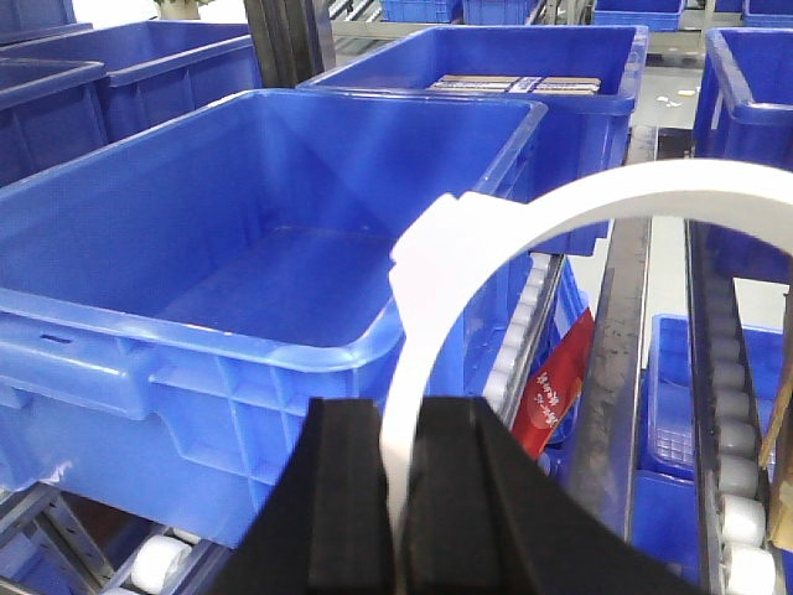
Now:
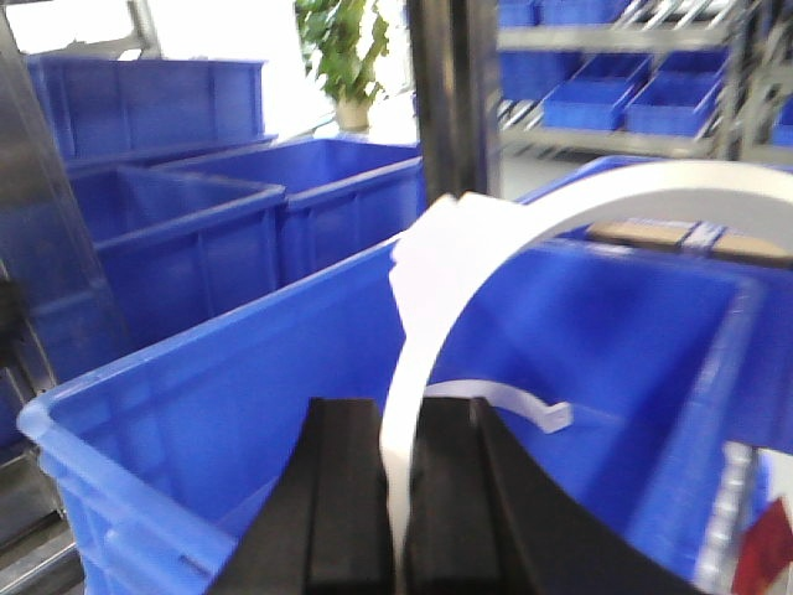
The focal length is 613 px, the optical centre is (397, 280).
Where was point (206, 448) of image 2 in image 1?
[56, 298]
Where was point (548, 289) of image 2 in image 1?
[376, 136]
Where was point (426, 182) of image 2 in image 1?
[260, 60]
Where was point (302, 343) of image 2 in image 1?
[143, 199]
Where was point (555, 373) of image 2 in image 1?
[391, 215]
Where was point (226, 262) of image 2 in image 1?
[50, 142]
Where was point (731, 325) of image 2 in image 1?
[516, 133]
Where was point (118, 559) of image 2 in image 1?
out of view
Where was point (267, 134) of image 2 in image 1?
[79, 24]
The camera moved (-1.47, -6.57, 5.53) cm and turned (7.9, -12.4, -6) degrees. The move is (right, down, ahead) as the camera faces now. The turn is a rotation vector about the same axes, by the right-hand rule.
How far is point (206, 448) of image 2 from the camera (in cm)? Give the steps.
Same point in image 1: (56, 298)
Lens distortion: small
Corrected for the turn = (56, 298) rotated by (-7.9, 12.4, 6) degrees = (207, 352)
Parallax in y = 352 - 448 = -96 px
Pixels from centre = 352 - 280 = 72 px
Depth = (focal length · move down - pixels from centre · move ahead) / parallax = (613 · (-6.57) - 72 · 5.53) / (-96) = (-4027.41 - 398.16) / (-96) = -4425.57 / (-96) = 46.1 cm
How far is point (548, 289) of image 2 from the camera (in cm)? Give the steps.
Same point in image 1: (376, 136)
Lens distortion: small
Corrected for the turn = (376, 136) rotated by (-7.9, 12.4, 6) degrees = (520, 227)
Parallax in y = 227 - 289 = -62 px
Pixels from centre = 227 - 280 = -53 px
Depth = (focal length · move down - pixels from centre · move ahead) / parallax = (613 · (-6.57) - (-53) · 5.53) / (-62) = (-4027.41 - (-293.09)) / (-62) = -3734.32 / (-62) = 60.2 cm
